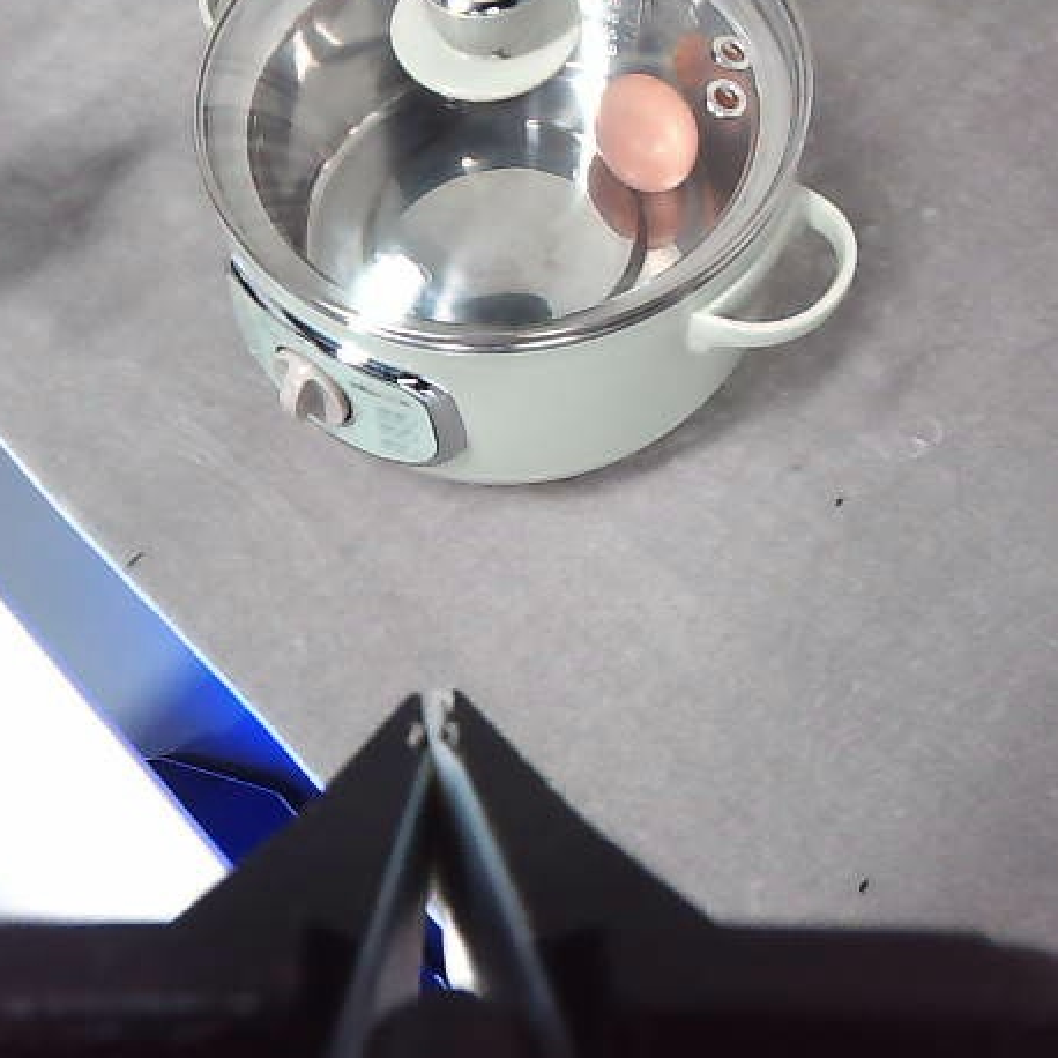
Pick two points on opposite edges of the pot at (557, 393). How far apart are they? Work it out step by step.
Actual size ≈ 23.9 cm
Edges: (222, 226), (853, 226)
Size in pixels = 853 − 222 = 631 px
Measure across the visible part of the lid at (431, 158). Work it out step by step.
Actual size ≈ 23.2 cm
Edges: (199, 158), (798, 158)
Size in pixels = 798 − 199 = 599 px
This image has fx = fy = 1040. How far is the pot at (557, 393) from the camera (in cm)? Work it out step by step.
Depth = focal length × actual size / size in pixels = 1040 × 23.9 / 631 = 39.4 cm
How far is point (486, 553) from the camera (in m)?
0.484
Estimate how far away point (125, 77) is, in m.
0.616
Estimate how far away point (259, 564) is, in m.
0.491
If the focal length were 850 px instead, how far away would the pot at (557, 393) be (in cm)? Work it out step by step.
Depth = focal length × actual size / size in pixels = 850 × 23.9 / 631 = 32.2 cm
